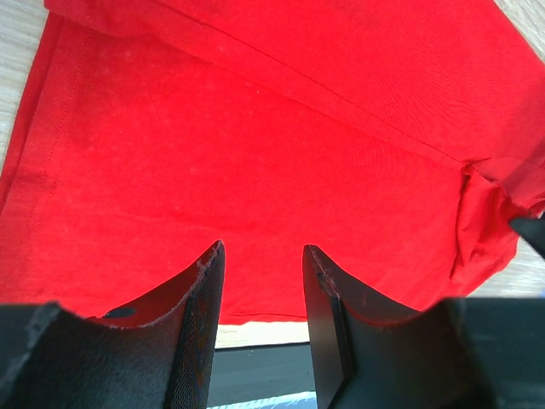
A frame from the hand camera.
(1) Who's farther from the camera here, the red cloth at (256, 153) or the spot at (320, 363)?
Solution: The red cloth at (256, 153)
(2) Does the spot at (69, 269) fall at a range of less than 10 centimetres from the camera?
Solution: No
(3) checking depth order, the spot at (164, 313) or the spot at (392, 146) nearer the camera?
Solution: The spot at (164, 313)
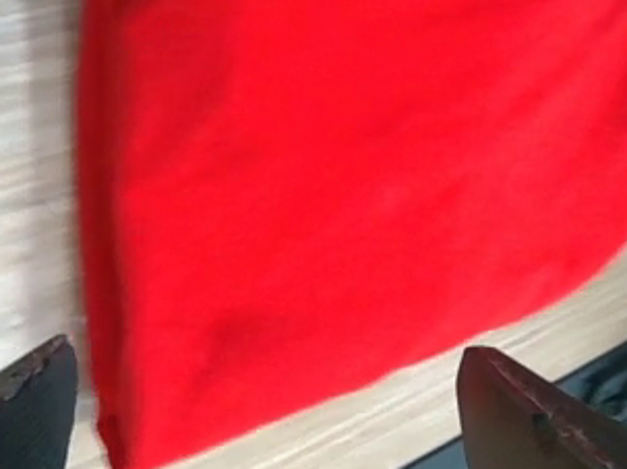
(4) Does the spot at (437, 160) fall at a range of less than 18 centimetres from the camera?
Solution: No
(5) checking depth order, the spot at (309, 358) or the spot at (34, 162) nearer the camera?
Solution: The spot at (34, 162)
